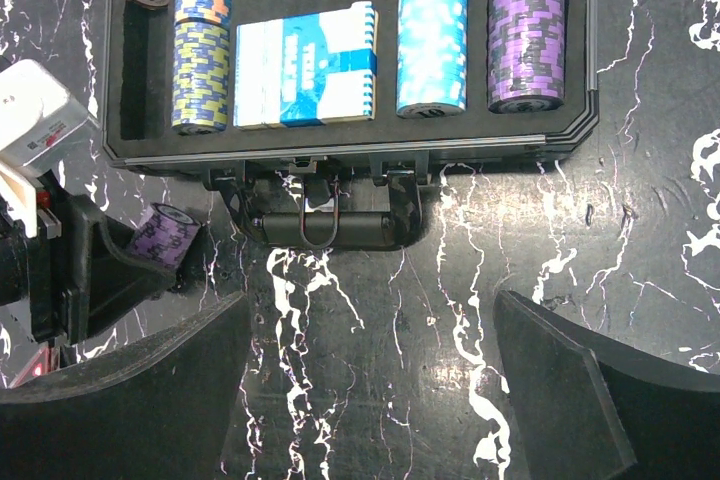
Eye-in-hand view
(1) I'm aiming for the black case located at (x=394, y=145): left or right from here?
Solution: Right
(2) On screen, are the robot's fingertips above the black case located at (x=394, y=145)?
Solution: No
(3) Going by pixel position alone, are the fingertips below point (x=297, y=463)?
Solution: No
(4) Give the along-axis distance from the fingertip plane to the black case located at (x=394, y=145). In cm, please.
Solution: 12.4 cm
